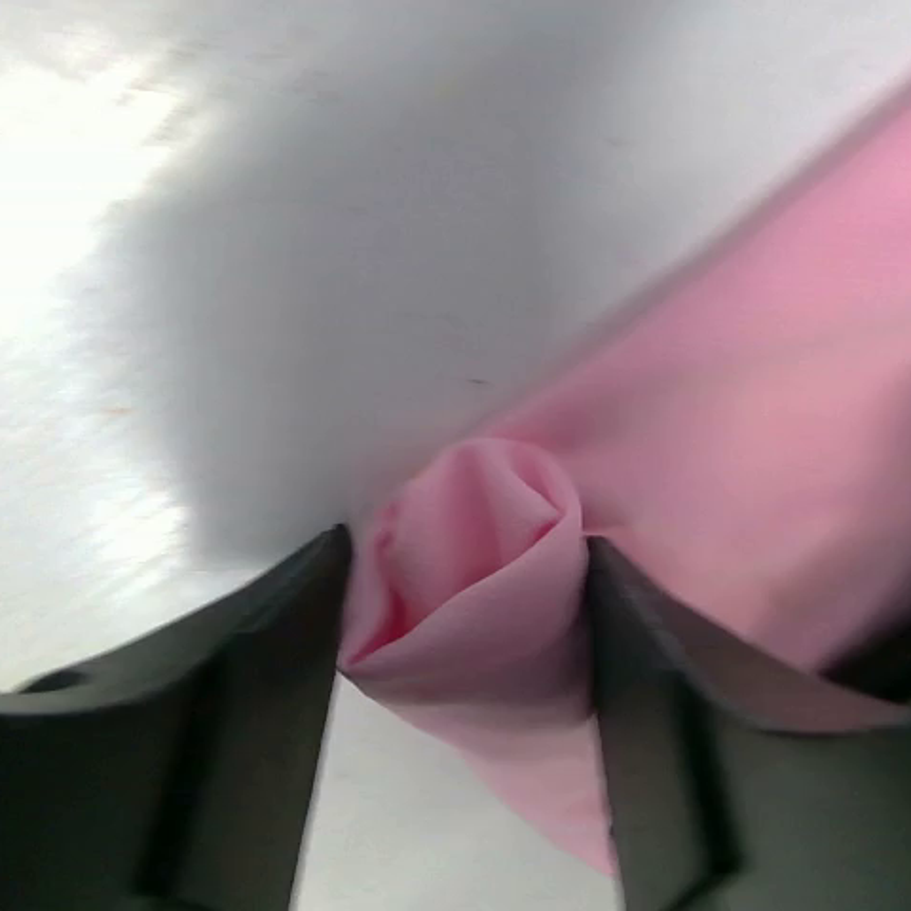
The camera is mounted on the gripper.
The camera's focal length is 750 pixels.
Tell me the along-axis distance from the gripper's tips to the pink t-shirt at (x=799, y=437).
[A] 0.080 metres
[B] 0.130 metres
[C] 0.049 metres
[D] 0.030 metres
[D]
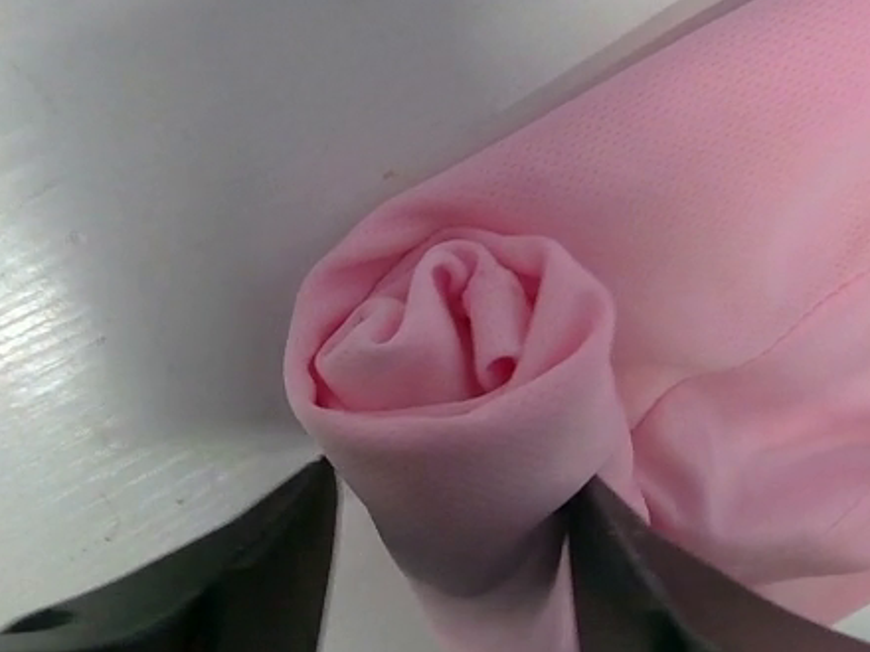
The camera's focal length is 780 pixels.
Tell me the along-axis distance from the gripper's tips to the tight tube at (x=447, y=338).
0.010 metres
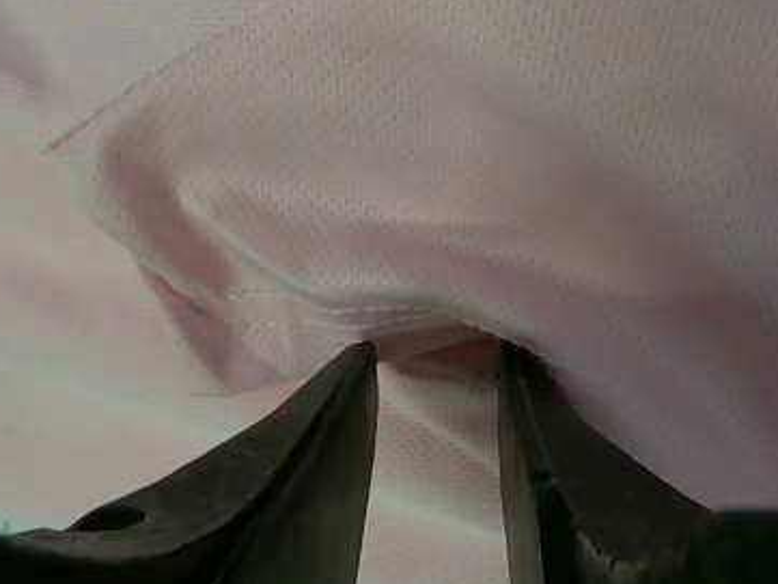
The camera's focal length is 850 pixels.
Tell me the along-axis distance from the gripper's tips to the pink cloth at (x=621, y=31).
0.019 metres
